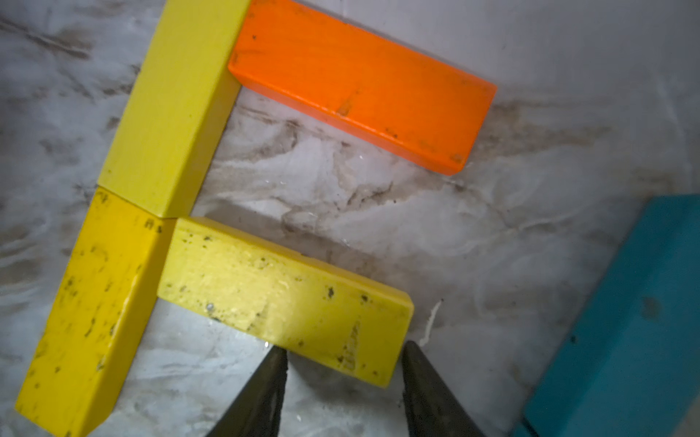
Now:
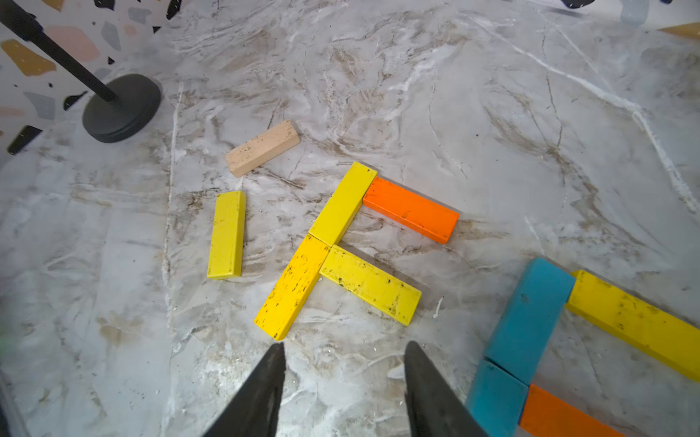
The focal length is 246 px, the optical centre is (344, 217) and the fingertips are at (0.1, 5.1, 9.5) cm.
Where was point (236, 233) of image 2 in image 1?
out of view
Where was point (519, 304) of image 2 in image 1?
[637, 323]
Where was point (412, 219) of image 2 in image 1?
[366, 118]
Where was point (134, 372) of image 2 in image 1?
out of view
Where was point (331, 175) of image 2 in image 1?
[151, 9]
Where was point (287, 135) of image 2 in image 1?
out of view
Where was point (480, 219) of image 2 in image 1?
[541, 96]
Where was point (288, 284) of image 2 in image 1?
[74, 321]
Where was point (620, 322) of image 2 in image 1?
out of view
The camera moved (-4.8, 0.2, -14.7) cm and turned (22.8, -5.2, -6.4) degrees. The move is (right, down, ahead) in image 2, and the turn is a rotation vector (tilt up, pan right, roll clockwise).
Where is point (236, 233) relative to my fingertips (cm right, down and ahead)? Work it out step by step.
Same point in image 1: out of view, so can't triangulate
Depth ≈ 25.9 cm
Right of the camera = (x − centre x) × depth / focal length = (236 − 344) × 25.9 / 246 = -11.4 cm
Down from the camera = (y − centre y) × depth / focal length = (233 − 217) × 25.9 / 246 = 1.7 cm
From the fingertips = (right, down, depth) − fingertips = (-11.4, 1.7, 25.9) − (0.1, 5.1, 9.5) = (-11.5, -3.4, 16.4) cm
If I closed now, would that point be between the fingertips? no
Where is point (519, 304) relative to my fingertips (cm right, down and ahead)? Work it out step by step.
Same point in image 1: (637, 323)
Lens distortion: small
Corrected for the turn = (637, 323) rotated by (-22.8, 5.2, 6.4) degrees = (814, 570)
Shift in x = 814 − 519 = 295 px
Pixels from centre = 814 − 344 = 470 px
Depth = (focal length × move right − pixels from centre × move ahead) / shift = (246 × (-4.8) − 470 × (-14.7)) / 295 = (-1180.8 − (-6909)) / 295 = 5728.2 / 295 = 19.4 cm
Right of the camera ≈ 13.9 cm
Down from the camera ≈ 6.5 cm
From the fingertips = (right, down, depth) − fingertips = (13.9, 6.5, 19.4) − (0.1, 5.1, 9.5) = (13.8, 1.4, 9.9) cm
If I closed now, would that point be between the fingertips? no
